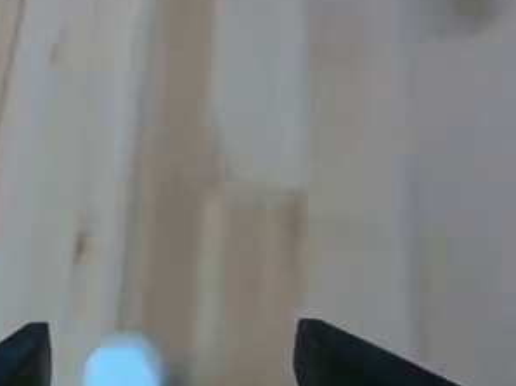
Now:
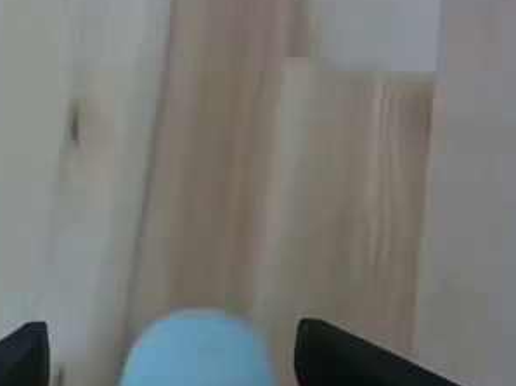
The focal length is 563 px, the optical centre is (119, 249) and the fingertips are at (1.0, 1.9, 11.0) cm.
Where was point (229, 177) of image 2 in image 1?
[176, 273]
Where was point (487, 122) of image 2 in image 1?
[341, 217]
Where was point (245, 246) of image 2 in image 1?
[189, 320]
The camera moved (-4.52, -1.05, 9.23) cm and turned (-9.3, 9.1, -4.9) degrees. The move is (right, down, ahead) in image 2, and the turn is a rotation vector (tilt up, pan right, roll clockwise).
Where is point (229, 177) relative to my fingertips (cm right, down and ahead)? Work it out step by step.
In image 1: (176, 273)
Lens distortion: small
With the camera's turn undone = (176, 273) rotated by (9.3, -9.1, 4.9) degrees = (88, 182)
Shift in x = 88 - 229 = -141 px
Pixels from centre = 88 - 119 = -31 px
Depth = (focal length * move right - pixels from centre * move ahead) / shift = (563 * (-4.52) - (-31) * 9.23) / (-141) = (-2544.76 - (-286.13)) / (-141) = -2258.63 / (-141) = 16.0 cm
Right of the camera = (x - centre x) * depth / focal length = (229 - 119) * 16.0 / 563 = 3.1 cm
Down from the camera = (y - centre y) * depth / focal length = (177 - 249) * 16.0 / 563 = -2.0 cm
From the fingertips = (right, down, depth) - fingertips = (3.1, -2.0, 16.0) - (1.0, 1.9, 11.0) = (2.1, -3.9, 5.0) cm
Between the fingers? no
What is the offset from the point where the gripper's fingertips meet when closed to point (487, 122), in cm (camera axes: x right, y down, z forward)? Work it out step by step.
In image 1: (341, 217)
Lens distortion: small
With the camera's turn undone = (341, 217) rotated by (9.3, -9.1, 4.9) degrees = (252, 142)
Shift in x = 252 - 487 = -235 px
Pixels from centre = 252 - 119 = 133 px
Depth = (focal length * move right - pixels from centre * move ahead) / shift = (563 * (-4.52) - 133 * 9.23) / (-235) = (-2544.76 - 1227.59) / (-235) = -3772.35 / (-235) = 16.1 cm
Right of the camera ≈ 10.7 cm
Down from the camera ≈ -3.7 cm
From the fingertips = (right, down, depth) - fingertips = (10.7, -3.7, 16.1) - (1.0, 1.9, 11.0) = (9.7, -5.6, 5.1) cm
Between the fingers? no
